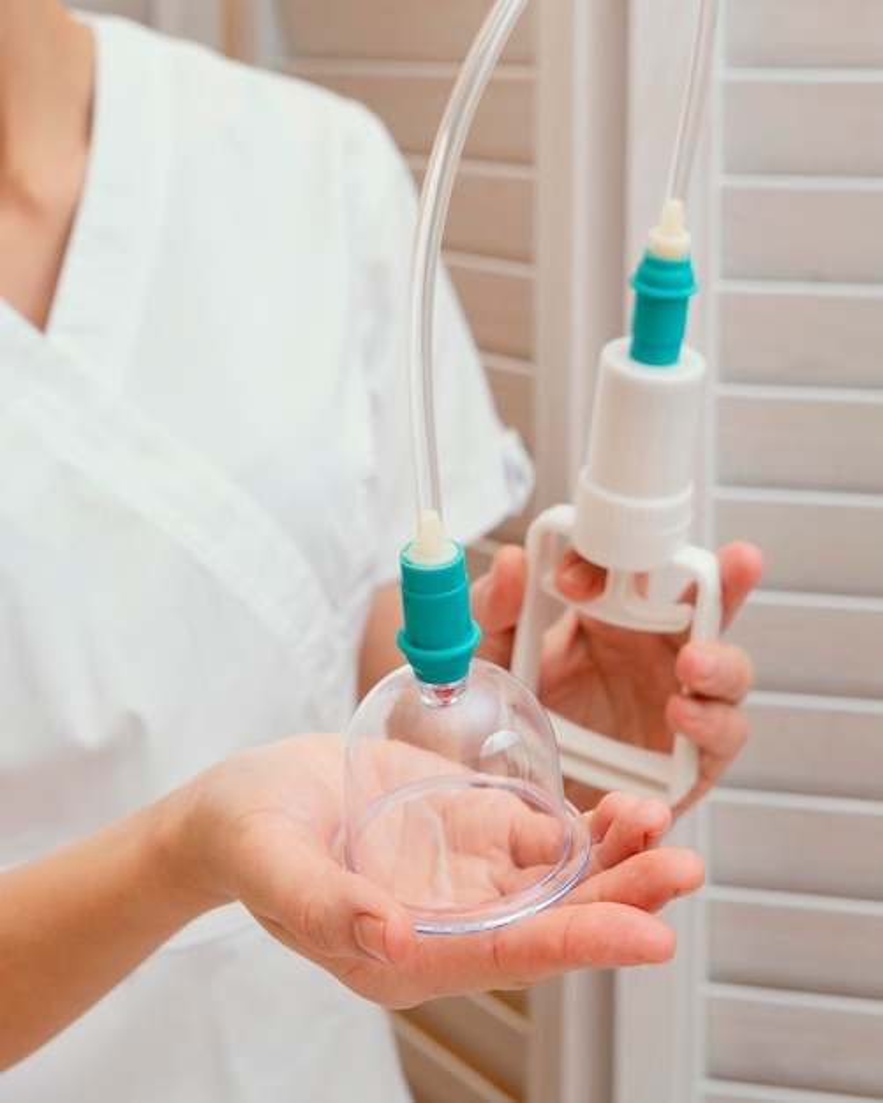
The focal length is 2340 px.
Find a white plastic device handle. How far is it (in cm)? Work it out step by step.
Pixel: (624, 614)
Edges: (571, 508), (642, 793)
Apparent span = √((642 - 571)² + (793 - 508)²) = 294 px
True span ≈ 10.8 cm
Distance from the camera = focal length · true span / apparent span = 2340 · 10.8 / 294 = 86.0 cm
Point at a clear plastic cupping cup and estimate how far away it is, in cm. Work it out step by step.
Pixel: (460, 800)
Edges: (400, 670), (513, 920)
Apparent span = √((513 - 400)² + (920 - 670)²) = 274 px
True span ≈ 8.6 cm
Distance from the camera = focal length · true span / apparent span = 2340 · 8.6 / 274 = 73.4 cm
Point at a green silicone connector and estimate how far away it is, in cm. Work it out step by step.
Pixel: (437, 619)
Edges: (413, 545), (443, 684)
Apparent span = √((443 - 413)² + (684 - 545)²) = 142 px
True span ≈ 3.9 cm
Distance from the camera = focal length · true span / apparent span = 2340 · 3.9 / 142 = 64.3 cm
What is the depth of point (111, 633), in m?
0.87
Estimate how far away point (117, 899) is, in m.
0.78
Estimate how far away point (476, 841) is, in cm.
74.5
